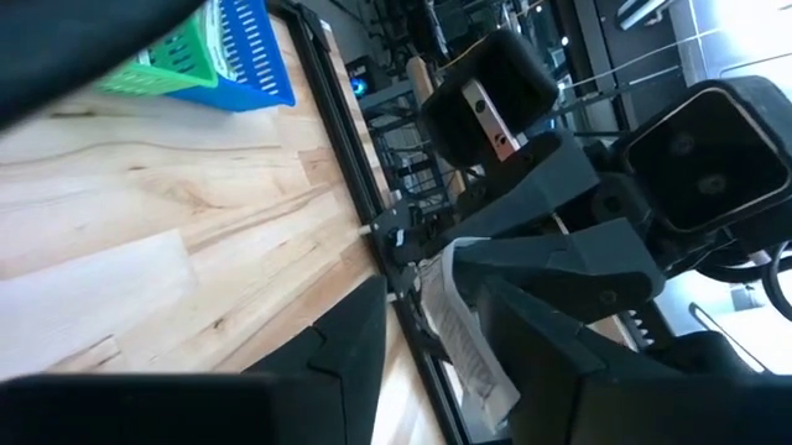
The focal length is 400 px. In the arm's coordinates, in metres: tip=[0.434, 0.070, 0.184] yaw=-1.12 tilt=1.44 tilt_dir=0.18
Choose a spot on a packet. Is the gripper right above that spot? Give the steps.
Packet: at (470, 346)
Going straight down, the gripper lands at: (435, 296)
Offset right in the image ≈ 0.006 m
Offset up in the image ≈ -0.014 m
Image right, in the arm's axes = (cos(yaw), sin(yaw)) = (cos(-1.12), sin(-1.12)) = (0.436, -0.900)
Image up, in the arm's axes = (-sin(yaw), cos(yaw)) = (0.900, 0.436)
Move = offset right × image right + offset up × image up = 0.006 × (0.436, -0.900) + (-0.014) × (0.900, 0.436) = (-0.010, -0.012) m
Target = tip + move = (0.434, 0.070) + (-0.010, -0.012) = (0.424, 0.058) m
Length of the move = √((-0.010)² + (-0.012)²) = 0.016 m
Lined up (within 0.02 m)? 0.016 < 0.02, so yes
